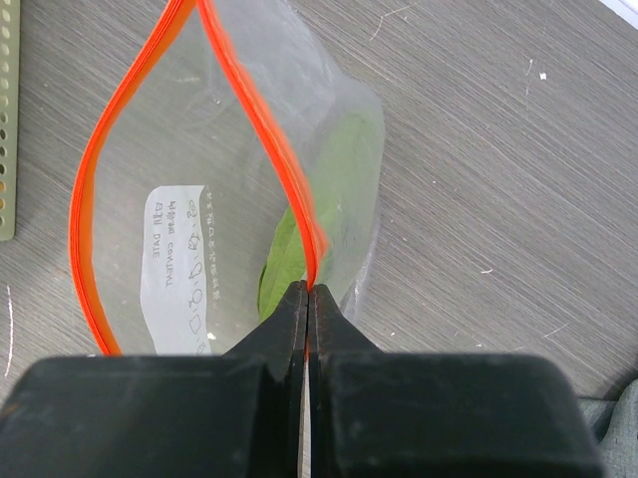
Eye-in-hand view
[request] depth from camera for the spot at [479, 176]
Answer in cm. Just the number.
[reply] 38.8
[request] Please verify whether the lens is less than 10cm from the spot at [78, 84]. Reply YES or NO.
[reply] NO
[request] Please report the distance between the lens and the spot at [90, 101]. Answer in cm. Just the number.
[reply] 35.8
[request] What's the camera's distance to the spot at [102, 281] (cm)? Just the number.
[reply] 35.1
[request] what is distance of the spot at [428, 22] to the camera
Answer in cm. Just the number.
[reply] 39.1
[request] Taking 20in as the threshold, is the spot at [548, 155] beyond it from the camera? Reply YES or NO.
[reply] NO
